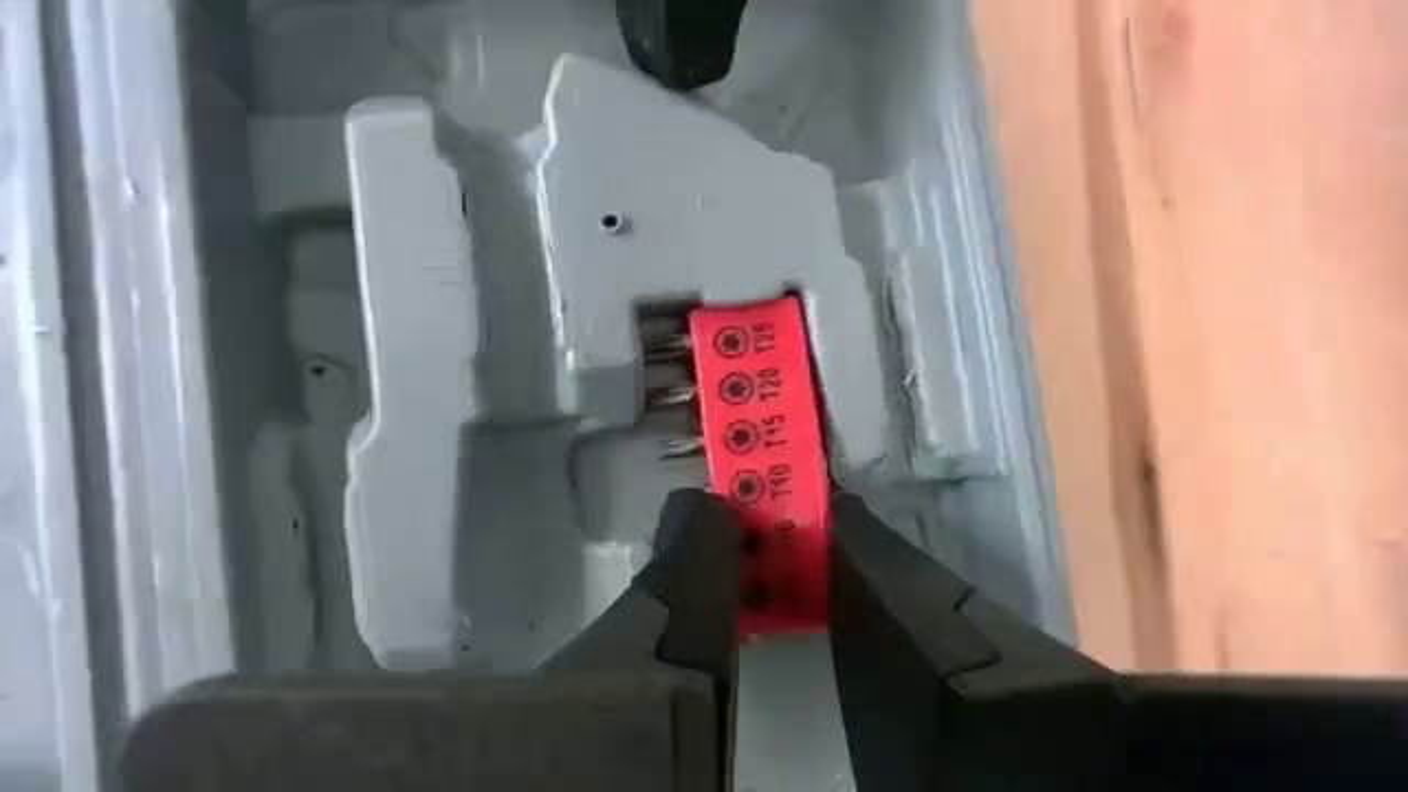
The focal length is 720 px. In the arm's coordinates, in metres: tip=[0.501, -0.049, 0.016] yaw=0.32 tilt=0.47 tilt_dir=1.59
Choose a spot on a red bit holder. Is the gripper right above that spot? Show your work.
Red bit holder: pixel (757, 441)
Going straight down, the gripper lands at: (758, 522)
Gap right in the image ≈ -0.005 m
Gap up in the image ≈ 0.013 m
Image right, in the arm's axes = (cos(yaw), sin(yaw)) = (cos(0.32), sin(0.32)) = (0.949, 0.315)
Image up, in the arm's axes = (-sin(yaw), cos(yaw)) = (-0.315, 0.949)
Move = gap right × image right + gap up × image up = -0.005 × (0.949, 0.315) + 0.013 × (-0.315, 0.949) = (-0.009, 0.011) m
New position = tip + move = (0.501, -0.049) + (-0.009, 0.011) = (0.492, -0.038) m
Length of the move = √((-0.009)² + 0.011²) = 0.014 m
Lined up (within 0.02 m)? 0.014 < 0.02, so yes
